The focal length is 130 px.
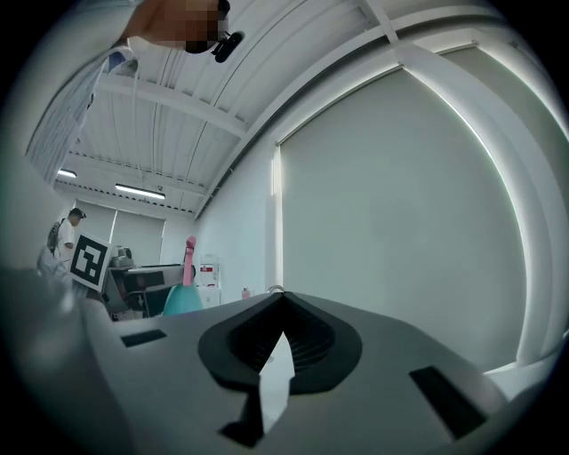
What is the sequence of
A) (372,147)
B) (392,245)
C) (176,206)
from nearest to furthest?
(392,245), (372,147), (176,206)

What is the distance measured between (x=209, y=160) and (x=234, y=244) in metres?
1.755

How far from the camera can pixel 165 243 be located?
358.4cm

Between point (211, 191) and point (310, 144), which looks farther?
point (211, 191)

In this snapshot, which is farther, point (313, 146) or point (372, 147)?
point (313, 146)

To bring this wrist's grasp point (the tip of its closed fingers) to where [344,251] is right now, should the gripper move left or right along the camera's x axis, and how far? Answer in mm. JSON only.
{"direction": "right", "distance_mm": 367}

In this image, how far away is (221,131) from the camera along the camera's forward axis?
162.3 centimetres

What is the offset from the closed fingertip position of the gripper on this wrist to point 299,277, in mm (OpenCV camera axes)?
(111, 333, 861)

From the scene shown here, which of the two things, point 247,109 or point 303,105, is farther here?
point 247,109

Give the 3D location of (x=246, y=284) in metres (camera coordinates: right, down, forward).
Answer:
(-0.363, 0.551, 1.179)

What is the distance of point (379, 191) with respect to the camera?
678mm

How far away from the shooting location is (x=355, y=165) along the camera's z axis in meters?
0.813

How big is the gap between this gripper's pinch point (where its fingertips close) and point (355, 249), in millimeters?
749

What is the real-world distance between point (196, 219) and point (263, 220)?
4.532 metres

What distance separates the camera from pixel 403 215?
0.568 meters

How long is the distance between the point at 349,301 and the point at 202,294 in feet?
5.655

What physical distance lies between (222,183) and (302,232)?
7.691 feet

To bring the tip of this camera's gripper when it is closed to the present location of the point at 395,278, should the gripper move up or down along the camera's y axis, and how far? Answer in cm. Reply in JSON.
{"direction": "down", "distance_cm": 20.9}

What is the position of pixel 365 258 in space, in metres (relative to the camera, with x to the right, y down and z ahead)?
(0.447, 0.177, 0.670)

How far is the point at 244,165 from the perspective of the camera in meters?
1.823

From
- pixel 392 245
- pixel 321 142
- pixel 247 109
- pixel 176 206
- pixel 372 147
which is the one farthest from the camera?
pixel 176 206

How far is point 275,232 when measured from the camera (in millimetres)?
1172

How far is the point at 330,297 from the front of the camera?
29.98 inches

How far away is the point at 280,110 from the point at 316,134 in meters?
0.739

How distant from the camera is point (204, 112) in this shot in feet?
3.779

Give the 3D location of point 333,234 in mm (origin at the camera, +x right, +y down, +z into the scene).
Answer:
(316, 51, 843)

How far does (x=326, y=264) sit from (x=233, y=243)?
3.771 feet
